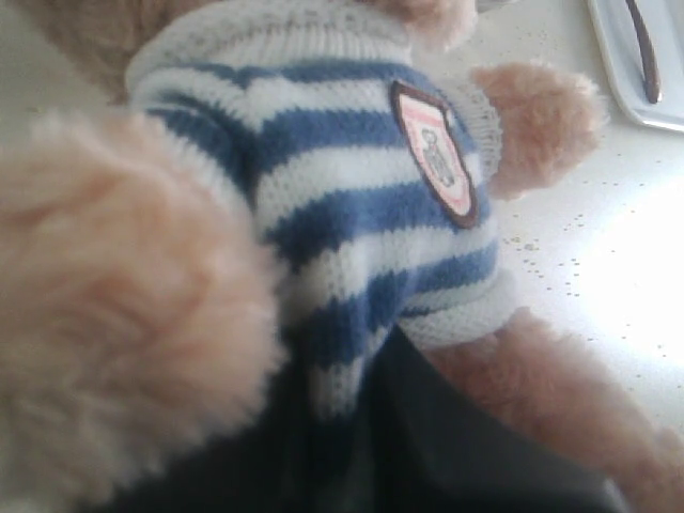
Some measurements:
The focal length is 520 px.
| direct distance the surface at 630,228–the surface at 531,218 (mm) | 104 |
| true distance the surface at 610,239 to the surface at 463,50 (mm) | 163 |
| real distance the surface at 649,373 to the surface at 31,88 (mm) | 378 |
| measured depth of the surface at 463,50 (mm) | 326 |
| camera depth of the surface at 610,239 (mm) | 361 |
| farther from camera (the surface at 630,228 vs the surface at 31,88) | surface at 630,228 |
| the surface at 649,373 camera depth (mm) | 347 |
